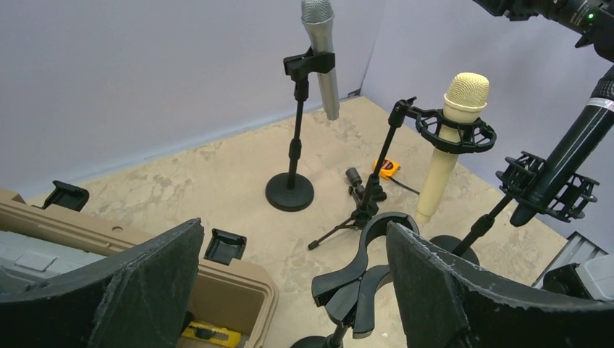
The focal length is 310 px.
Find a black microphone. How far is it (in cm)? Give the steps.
Location: (591, 126)
Edge pixels: (559, 143), (584, 159)
Span in the image = √((584 − 559)² + (159 − 143)²) = 30 px
Physical span ≈ 3.3 cm
Distance from the camera = focal length × physical span / span in the image = 310 × 3.3 / 30 = 34.1 cm
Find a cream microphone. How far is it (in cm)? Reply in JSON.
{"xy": [465, 96], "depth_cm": 36.5}
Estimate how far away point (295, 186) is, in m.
0.708
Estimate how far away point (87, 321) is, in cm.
6.9
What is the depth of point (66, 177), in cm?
65.9
